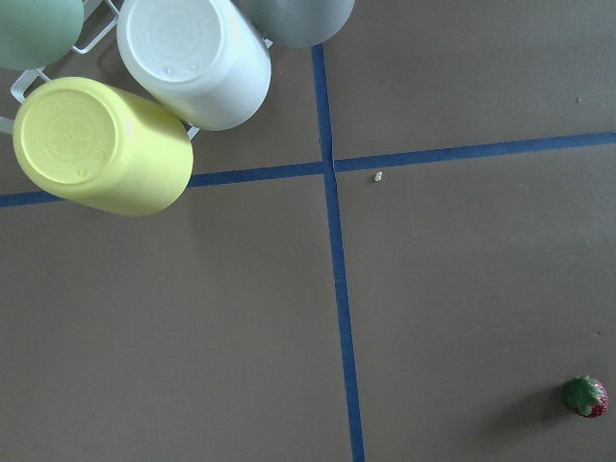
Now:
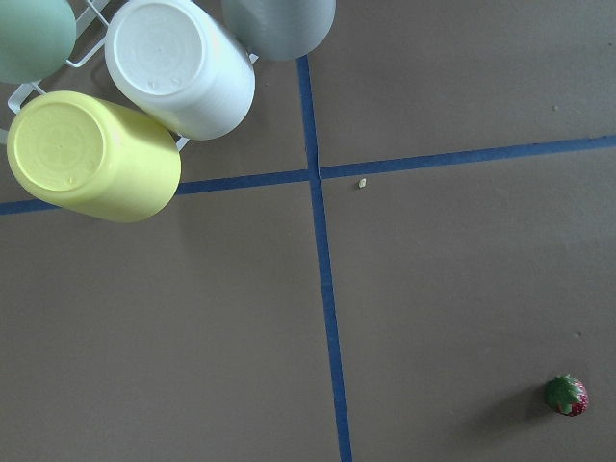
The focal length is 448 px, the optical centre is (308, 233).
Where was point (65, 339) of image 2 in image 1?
[71, 335]
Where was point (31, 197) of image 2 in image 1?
[37, 189]
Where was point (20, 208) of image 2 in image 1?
[25, 200]
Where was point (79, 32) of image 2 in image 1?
[86, 15]
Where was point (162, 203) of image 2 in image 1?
[173, 196]
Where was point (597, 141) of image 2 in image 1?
out of view
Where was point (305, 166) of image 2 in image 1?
[319, 159]
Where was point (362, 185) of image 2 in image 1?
[378, 178]
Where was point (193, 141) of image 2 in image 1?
[205, 132]
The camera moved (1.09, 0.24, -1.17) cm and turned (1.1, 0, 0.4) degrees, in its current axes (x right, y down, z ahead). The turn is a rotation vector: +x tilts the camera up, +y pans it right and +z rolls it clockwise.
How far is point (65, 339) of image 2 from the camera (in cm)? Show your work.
In image 1: (71, 335)
Lens distortion: small
Corrected for the turn = (71, 335) rotated by (-1.1, 0, -0.4) degrees = (71, 346)
Disparity in y = 346 - 339 = 7 px, too small to triangulate
Estimated depth ≈ 37.7 cm
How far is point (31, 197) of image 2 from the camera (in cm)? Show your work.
In image 1: (37, 189)
Lens distortion: small
Corrected for the turn = (37, 189) rotated by (-1.1, 0, -0.4) degrees = (37, 200)
Disparity in x = 37 - 31 = 6 px, too small to triangulate
Estimated depth ≈ 37.6 cm
